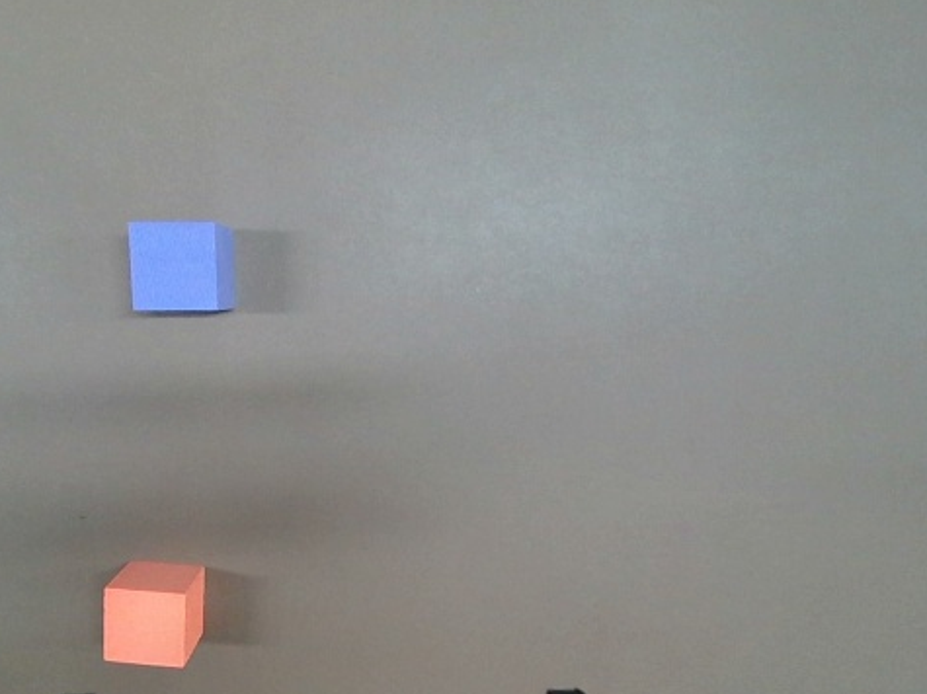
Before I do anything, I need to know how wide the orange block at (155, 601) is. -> 7.3 centimetres
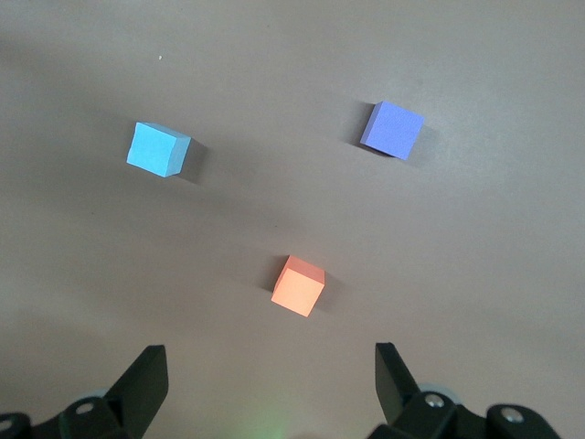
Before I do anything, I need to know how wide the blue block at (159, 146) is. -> 7.5 centimetres
